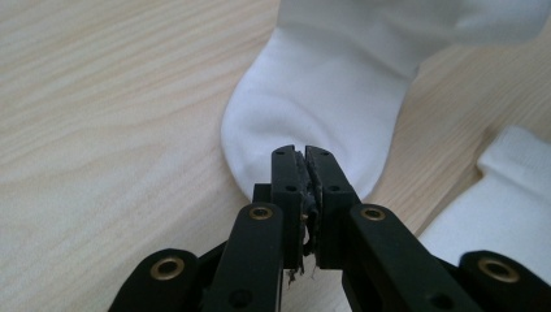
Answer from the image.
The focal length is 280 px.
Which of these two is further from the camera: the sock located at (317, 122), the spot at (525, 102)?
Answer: the spot at (525, 102)
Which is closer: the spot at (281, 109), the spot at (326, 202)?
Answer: the spot at (326, 202)
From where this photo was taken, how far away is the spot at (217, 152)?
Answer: 13.2 centimetres
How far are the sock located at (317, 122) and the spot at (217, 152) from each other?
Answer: 4.8 centimetres
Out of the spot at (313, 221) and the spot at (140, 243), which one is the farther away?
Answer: the spot at (140, 243)
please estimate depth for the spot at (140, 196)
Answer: 11.8 centimetres
